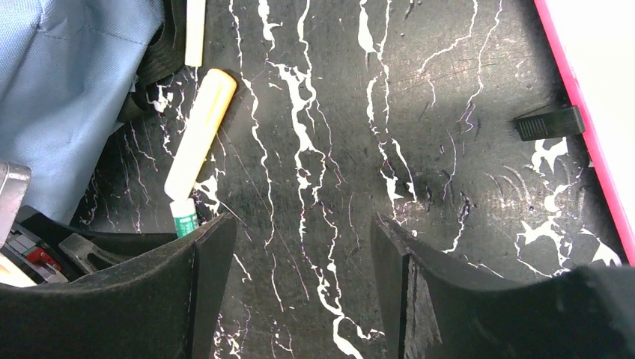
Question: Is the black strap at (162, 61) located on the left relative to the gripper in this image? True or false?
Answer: true

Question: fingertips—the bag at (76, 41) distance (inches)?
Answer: 7.6 inches

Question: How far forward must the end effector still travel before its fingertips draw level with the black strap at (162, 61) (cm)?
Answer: 15.5 centimetres

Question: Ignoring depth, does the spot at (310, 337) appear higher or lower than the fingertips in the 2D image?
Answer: lower

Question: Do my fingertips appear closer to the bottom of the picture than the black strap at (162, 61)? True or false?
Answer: true

